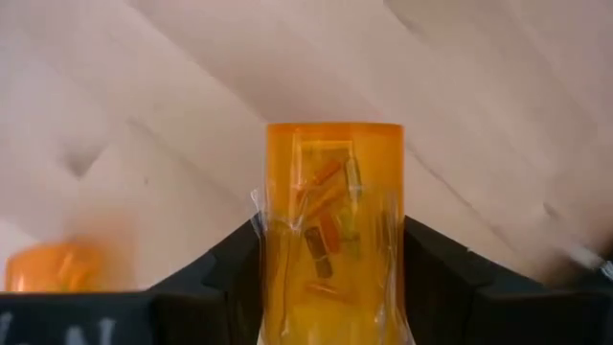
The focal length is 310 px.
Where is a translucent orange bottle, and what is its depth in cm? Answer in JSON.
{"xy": [332, 258], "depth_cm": 8.6}
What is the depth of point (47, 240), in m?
0.182
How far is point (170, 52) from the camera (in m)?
0.165
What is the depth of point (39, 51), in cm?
16.0
